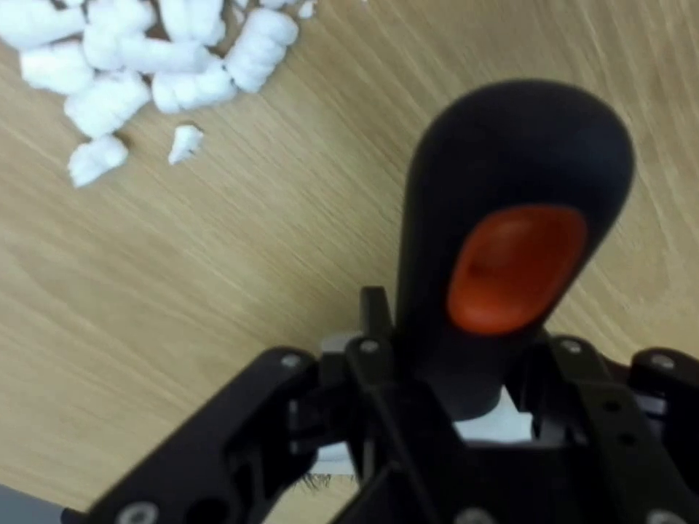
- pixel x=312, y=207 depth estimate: 9.6 inches.
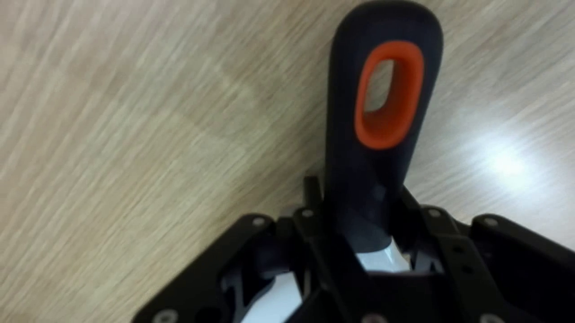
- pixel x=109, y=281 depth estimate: 8.9 inches.
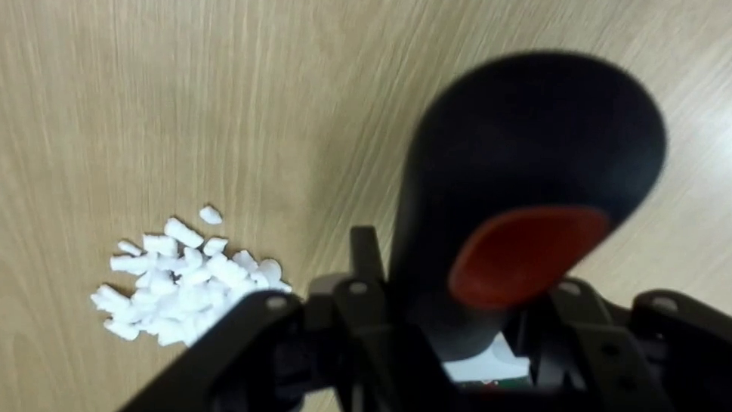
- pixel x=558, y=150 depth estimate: 3.3 inches.
